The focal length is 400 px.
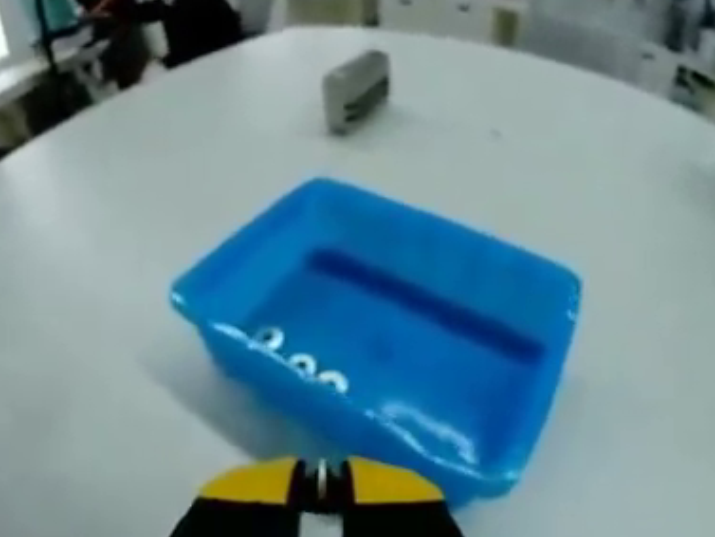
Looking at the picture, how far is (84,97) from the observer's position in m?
1.59

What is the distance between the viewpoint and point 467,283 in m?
0.22

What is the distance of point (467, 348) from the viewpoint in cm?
21.7

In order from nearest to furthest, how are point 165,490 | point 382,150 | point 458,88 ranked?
1. point 165,490
2. point 382,150
3. point 458,88

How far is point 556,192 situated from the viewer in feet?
1.11

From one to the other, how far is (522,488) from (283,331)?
0.15 meters

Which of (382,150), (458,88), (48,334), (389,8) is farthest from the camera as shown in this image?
(389,8)

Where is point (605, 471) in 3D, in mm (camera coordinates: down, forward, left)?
(104, 158, -130)

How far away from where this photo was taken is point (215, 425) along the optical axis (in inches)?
7.20

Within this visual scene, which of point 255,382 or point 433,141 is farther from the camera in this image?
point 433,141

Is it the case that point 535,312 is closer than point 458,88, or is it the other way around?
point 535,312

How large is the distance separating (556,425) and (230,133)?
16.96 inches

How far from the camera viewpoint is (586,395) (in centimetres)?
19.2

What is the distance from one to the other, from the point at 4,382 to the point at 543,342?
0.34 meters

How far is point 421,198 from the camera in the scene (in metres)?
0.33

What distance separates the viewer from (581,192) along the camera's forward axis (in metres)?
0.34

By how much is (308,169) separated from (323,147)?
48 mm

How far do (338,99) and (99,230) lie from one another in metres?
0.27

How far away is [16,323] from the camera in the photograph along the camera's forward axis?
0.729ft

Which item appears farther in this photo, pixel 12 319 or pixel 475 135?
pixel 475 135

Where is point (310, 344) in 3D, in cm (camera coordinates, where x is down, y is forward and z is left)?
(4.2, 21.9, 2.6)

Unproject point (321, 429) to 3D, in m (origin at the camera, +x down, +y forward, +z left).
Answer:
(0.075, 0.176, 0.016)

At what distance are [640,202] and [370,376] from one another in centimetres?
33.6
